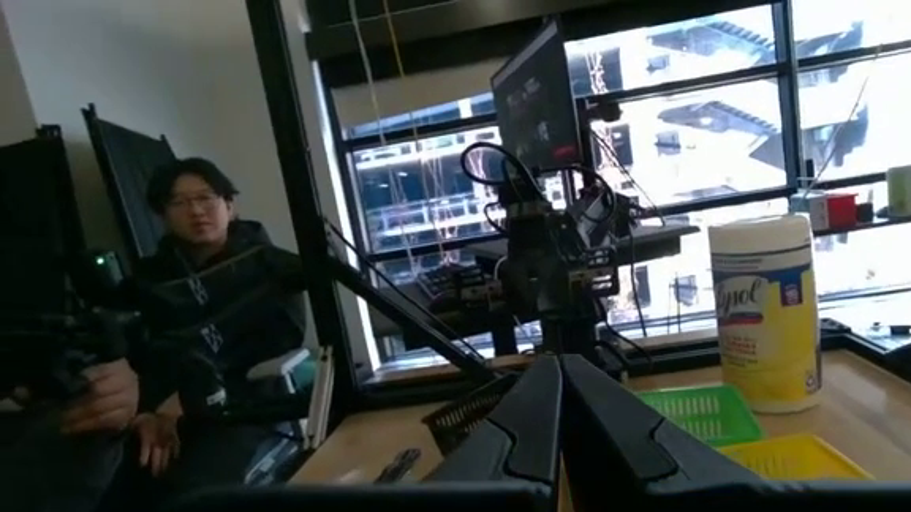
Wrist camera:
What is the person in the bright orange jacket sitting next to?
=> The jacket is black, not orange; they're beside a black metal frame.
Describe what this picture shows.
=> A robot gripper reaches over a wooden table with plastic baskets and a tub of wipes, with a seated person in dark clothes on the left and a robot arm, a monitor and large windows behind.
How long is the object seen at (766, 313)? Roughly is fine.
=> 21 centimetres
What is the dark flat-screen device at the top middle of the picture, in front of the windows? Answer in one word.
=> Monitor
